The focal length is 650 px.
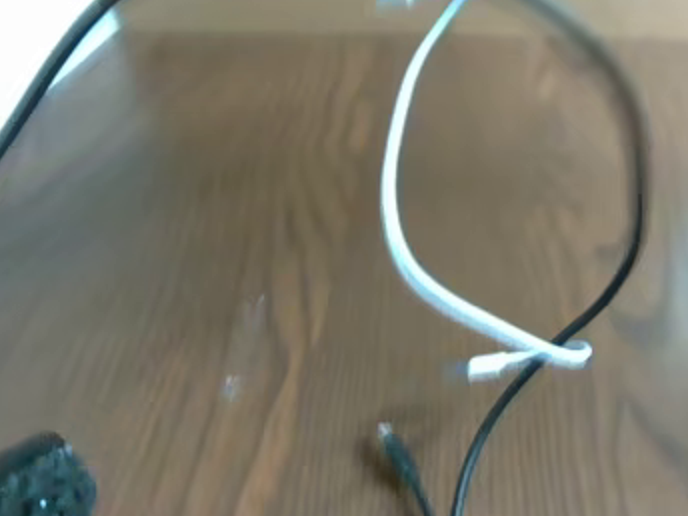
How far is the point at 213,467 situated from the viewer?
340 mm

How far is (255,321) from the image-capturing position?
0.419m

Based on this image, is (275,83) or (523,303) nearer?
(523,303)

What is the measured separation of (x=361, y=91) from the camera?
66.6 centimetres

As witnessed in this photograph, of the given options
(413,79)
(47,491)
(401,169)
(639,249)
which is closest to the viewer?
(47,491)

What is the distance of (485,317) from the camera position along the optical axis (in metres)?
0.407

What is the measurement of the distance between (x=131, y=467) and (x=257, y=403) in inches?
2.80

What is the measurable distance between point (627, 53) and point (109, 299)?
60.2 centimetres

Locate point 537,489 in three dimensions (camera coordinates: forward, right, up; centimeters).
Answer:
(31.4, 9.5, -11.4)

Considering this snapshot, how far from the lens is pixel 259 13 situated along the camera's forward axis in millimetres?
797

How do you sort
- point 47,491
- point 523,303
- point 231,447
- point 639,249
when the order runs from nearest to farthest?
1. point 47,491
2. point 231,447
3. point 523,303
4. point 639,249

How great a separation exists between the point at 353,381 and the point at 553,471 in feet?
0.394

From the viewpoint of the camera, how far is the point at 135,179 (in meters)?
0.564

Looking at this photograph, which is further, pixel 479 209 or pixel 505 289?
pixel 479 209

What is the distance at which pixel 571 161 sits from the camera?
0.541 metres

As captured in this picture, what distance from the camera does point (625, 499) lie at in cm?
30.5

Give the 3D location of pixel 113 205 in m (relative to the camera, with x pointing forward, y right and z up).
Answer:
(0.533, -0.183, 0.042)

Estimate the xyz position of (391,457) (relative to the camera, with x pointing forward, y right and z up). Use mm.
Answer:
(334, 25, -102)

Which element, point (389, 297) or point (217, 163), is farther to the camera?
point (217, 163)

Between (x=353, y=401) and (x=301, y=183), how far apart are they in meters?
0.230

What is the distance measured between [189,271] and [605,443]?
0.291m

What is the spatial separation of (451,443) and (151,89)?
20.67 inches

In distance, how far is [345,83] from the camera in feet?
2.248
